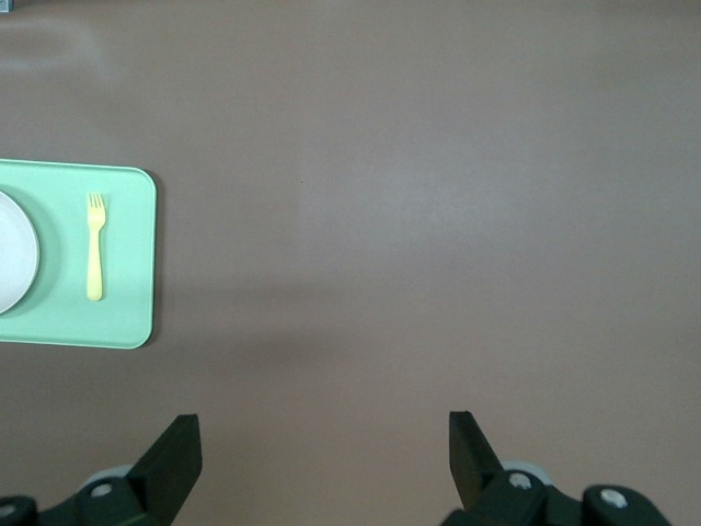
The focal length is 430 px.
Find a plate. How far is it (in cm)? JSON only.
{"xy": [18, 236], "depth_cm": 61.5}
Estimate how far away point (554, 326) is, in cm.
62.7
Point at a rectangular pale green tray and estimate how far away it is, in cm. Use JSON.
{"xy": [55, 312], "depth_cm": 62.6}
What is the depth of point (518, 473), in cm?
10.5
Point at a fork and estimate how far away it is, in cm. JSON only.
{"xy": [95, 205], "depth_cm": 61.4}
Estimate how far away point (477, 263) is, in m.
0.62
